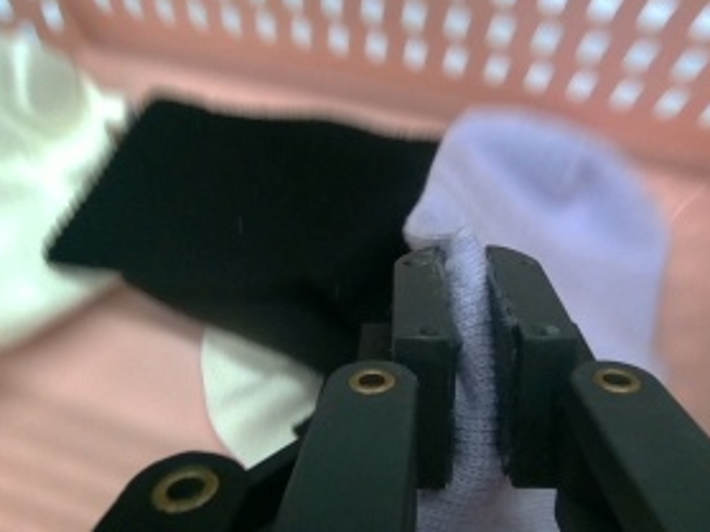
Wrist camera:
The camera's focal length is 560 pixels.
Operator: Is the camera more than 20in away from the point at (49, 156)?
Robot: No
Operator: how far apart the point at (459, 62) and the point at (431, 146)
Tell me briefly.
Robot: Roughly 1.6in in a straight line.
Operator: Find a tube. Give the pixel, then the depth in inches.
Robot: I can't tell, because I don't see any tube.
